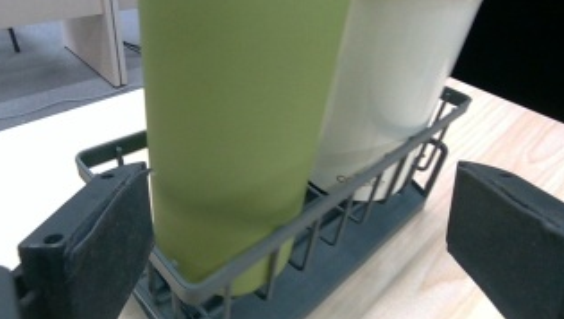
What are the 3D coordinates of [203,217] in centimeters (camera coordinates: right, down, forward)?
(-3.0, 2.2, 14.5)

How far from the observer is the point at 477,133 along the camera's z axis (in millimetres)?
435

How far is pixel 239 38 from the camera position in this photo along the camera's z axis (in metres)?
0.104

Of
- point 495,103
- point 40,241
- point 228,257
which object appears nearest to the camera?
point 40,241

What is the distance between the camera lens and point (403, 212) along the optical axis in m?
0.300

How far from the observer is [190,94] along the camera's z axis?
0.116m

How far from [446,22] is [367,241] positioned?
5.93 inches

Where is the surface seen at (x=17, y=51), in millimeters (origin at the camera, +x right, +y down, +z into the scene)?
(-1332, -544, 1891)

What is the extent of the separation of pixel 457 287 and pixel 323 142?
141 millimetres

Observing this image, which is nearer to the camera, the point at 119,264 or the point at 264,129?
the point at 119,264

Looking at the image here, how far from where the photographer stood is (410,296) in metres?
0.258

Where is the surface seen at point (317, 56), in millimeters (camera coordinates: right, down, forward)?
(11, -32, 119)

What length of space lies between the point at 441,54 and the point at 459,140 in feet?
0.823

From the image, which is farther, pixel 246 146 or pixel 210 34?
pixel 246 146

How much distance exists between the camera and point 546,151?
16.71 inches

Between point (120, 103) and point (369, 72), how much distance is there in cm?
29.7

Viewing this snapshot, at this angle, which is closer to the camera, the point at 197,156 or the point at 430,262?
the point at 197,156

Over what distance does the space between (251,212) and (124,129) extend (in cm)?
26.8

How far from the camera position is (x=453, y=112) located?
24.8 centimetres

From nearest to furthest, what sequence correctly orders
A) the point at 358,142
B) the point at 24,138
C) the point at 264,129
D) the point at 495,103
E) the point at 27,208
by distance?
the point at 264,129, the point at 358,142, the point at 27,208, the point at 24,138, the point at 495,103

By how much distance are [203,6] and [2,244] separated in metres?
0.245

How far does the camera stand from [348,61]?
0.649 ft

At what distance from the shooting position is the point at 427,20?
180mm
